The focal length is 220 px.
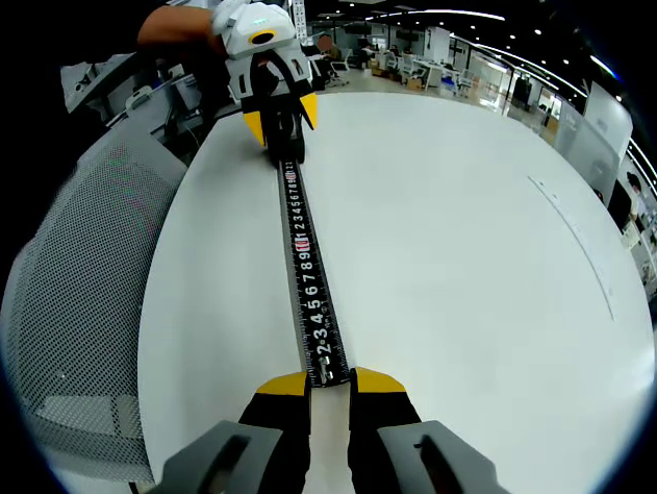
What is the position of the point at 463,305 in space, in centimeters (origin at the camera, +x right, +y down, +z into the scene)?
(10.1, 4.2, 13.7)

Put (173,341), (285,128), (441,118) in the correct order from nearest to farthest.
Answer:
(173,341) < (285,128) < (441,118)

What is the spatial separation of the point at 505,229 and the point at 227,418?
296 mm

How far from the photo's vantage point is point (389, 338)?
5.13 inches

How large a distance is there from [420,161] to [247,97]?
230 millimetres

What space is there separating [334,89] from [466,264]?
12.281 ft

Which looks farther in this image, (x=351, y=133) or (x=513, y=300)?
(x=351, y=133)

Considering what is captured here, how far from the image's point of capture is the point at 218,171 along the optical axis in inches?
10.33

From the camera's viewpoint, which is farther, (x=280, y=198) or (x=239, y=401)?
(x=280, y=198)

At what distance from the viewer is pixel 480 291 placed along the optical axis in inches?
5.61

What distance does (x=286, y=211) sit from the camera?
0.193m

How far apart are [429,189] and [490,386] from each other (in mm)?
194

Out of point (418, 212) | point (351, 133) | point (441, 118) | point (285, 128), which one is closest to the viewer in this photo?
point (418, 212)

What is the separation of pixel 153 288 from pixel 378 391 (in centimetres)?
21.1

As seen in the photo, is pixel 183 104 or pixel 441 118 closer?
pixel 441 118

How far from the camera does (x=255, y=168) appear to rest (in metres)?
0.253

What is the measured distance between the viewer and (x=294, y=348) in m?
0.130

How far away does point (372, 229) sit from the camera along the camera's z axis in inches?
7.18

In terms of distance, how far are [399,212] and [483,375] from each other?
15.5cm

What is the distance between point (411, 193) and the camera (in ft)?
0.683

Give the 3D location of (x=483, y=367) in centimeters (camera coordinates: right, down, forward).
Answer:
(10.9, 8.2, 10.9)

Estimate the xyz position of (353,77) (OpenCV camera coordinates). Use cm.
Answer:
(46.8, -337.8, 340.7)

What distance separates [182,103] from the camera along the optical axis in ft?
2.703
